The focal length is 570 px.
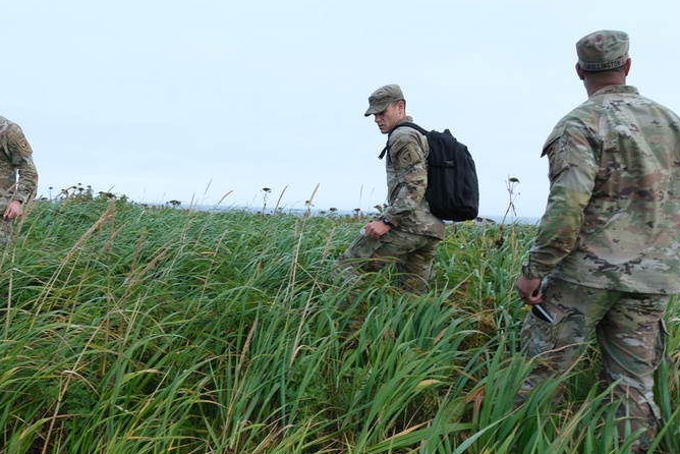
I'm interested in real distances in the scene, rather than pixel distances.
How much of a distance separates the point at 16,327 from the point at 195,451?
1.26 metres

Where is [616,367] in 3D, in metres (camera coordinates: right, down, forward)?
(1.39, 0.71, 3.06)

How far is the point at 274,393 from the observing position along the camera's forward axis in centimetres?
282

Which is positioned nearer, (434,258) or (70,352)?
(70,352)

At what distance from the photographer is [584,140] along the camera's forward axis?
114 inches

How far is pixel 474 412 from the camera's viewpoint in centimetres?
283

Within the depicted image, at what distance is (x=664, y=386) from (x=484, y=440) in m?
1.10

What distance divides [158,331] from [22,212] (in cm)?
175

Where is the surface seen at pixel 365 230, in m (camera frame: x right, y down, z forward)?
(0.19, 0.03, 4.33)

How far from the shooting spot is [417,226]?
168 inches

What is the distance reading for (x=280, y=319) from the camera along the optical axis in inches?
128

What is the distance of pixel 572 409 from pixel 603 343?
381mm

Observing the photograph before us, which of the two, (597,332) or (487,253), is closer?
(597,332)

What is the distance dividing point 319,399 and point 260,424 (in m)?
0.35

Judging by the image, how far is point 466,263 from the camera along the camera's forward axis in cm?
511

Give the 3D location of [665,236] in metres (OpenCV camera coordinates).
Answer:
(1.58, 0.05, 2.97)

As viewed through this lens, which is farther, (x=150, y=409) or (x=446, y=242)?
(x=446, y=242)

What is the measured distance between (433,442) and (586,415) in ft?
2.93

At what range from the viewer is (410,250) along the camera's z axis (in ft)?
14.5

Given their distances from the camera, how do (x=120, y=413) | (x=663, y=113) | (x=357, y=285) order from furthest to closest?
(x=357, y=285) > (x=663, y=113) > (x=120, y=413)

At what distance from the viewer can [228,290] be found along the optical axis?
11.2 ft

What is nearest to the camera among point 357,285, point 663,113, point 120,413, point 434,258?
point 120,413

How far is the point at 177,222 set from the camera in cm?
605
